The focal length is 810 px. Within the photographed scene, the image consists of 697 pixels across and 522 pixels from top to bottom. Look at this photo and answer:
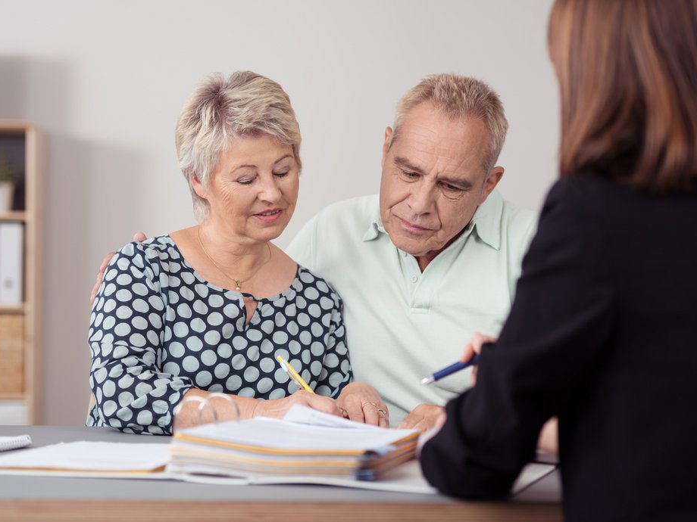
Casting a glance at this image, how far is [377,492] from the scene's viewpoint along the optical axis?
1040 mm

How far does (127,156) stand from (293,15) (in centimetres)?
115

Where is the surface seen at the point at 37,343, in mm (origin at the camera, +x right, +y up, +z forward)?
(-1580, -421, 4103)

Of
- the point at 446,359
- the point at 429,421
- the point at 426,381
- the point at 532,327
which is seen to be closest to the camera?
the point at 532,327

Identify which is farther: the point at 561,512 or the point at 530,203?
the point at 530,203

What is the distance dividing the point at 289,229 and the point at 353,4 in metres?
1.23

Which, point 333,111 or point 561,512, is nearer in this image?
point 561,512

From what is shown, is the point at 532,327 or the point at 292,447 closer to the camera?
the point at 532,327

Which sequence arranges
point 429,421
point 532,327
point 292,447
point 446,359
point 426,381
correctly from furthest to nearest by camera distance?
1. point 446,359
2. point 429,421
3. point 426,381
4. point 292,447
5. point 532,327

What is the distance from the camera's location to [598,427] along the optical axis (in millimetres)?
901

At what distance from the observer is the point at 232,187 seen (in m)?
1.84

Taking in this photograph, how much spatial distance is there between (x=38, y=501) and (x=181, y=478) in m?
0.19

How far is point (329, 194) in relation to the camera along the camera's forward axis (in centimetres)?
426

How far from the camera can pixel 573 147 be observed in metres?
0.94

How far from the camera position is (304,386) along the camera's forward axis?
5.47 ft

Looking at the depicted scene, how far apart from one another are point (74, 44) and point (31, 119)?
461 millimetres

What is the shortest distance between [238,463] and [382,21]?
11.6ft

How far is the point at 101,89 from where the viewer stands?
4.27 metres

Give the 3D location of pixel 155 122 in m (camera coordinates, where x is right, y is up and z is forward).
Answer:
(-1.02, 0.73, 4.27)

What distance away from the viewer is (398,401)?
79.5 inches

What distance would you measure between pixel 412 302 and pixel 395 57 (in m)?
2.48

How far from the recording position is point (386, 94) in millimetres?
4237

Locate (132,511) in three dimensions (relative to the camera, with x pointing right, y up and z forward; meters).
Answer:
(-0.26, -0.30, 0.96)
